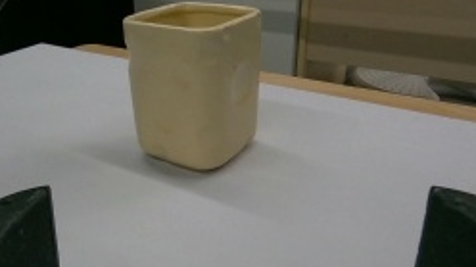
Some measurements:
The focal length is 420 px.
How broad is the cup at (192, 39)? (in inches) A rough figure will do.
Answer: 4 in
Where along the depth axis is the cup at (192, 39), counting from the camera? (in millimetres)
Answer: Close to 264 mm.
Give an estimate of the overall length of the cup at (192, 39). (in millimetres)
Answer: 136 mm, roughly.
